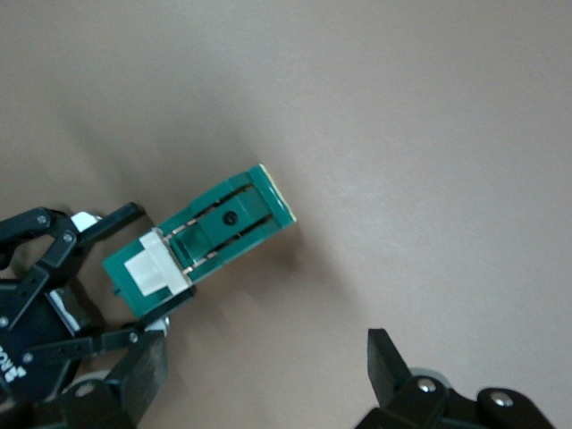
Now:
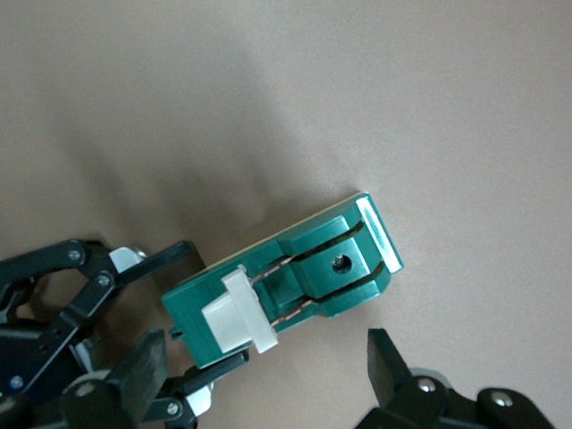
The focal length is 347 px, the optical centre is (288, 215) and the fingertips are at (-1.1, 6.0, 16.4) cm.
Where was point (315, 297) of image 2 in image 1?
[214, 247]
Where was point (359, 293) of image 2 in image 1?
[246, 240]
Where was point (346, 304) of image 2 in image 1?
[235, 249]
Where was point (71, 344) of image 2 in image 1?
[46, 292]
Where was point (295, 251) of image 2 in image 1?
[194, 212]
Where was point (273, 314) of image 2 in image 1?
[188, 264]
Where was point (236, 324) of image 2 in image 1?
[153, 273]
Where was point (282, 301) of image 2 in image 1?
[196, 255]
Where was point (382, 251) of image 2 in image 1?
[271, 205]
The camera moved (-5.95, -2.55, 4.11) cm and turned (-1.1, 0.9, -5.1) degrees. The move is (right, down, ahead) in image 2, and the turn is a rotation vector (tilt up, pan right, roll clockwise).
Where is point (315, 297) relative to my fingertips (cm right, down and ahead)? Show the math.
Same point in image 1: (214, 247)
Lens distortion: small
With the camera's turn undone = (214, 247) rotated by (1.1, -0.9, 5.1) degrees = (206, 233)
Disparity in x = 206 − 315 = -109 px
Pixels from centre = 206 − 288 = -82 px
Depth = (focal length × move right − pixels from centre × move ahead) / disparity = (347 × (-5.95) − (-82) × 4.11) / (-109) = (-2064.65 − (-337.02)) / (-109) = -1727.63 / (-109) = 15.8 cm
Right of the camera = (x − centre x) × depth / focal length = (315 − 288) × 15.8 / 347 = 1.2 cm
Down from the camera = (y − centre y) × depth / focal length = (297 − 215) × 15.8 / 347 = 3.7 cm
Offset = (right, down, depth) − fingertips = (1.2, 3.7, 15.8) − (-1.1, 6.0, 16.4) = (2.3, -2.3, -0.6) cm
Between the fingers? no
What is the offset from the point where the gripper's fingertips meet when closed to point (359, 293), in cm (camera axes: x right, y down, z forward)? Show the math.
Same point in image 1: (246, 240)
Lens distortion: small
With the camera's turn undone = (246, 240) rotated by (1.1, -0.9, 5.1) degrees = (239, 229)
Disparity in x = 239 − 359 = -120 px
Pixels from centre = 239 − 288 = -49 px
Depth = (focal length × move right − pixels from centre × move ahead) / disparity = (347 × (-5.95) − (-49) × 4.11) / (-120) = (-2064.65 − (-201.39)) / (-120) = -1863.26 / (-120) = 15.5 cm
Right of the camera = (x − centre x) × depth / focal length = (359 − 288) × 15.5 / 347 = 3.2 cm
Down from the camera = (y − centre y) × depth / focal length = (293 − 215) × 15.5 / 347 = 3.5 cm
Offset = (right, down, depth) − fingertips = (3.2, 3.5, 15.5) − (-1.1, 6.0, 16.4) = (4.3, -2.5, -0.9) cm
Between the fingers? no
